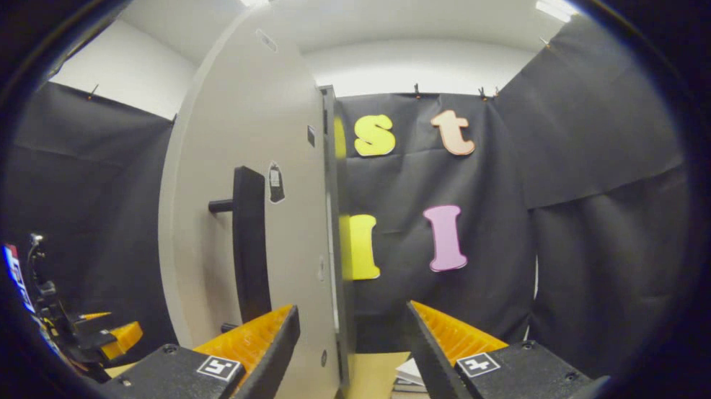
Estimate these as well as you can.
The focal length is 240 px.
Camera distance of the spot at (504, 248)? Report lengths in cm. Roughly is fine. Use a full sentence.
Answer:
The distance between the lens and the spot at (504, 248) is 80 cm.
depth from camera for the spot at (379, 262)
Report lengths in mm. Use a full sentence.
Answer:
Seen from the camera, the spot at (379, 262) lies at a depth of 916 mm.
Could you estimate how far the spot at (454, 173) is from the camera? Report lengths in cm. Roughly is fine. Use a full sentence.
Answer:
The spot at (454, 173) lies at roughly 95 cm from the camera.
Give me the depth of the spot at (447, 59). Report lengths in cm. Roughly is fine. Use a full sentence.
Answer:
The spot at (447, 59) has a depth from the camera of 118 cm.
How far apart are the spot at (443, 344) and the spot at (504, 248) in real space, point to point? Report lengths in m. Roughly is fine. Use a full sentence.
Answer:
The segment joining the spot at (443, 344) and the spot at (504, 248) has a length of 0.93 m.
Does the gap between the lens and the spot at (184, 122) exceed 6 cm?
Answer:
yes
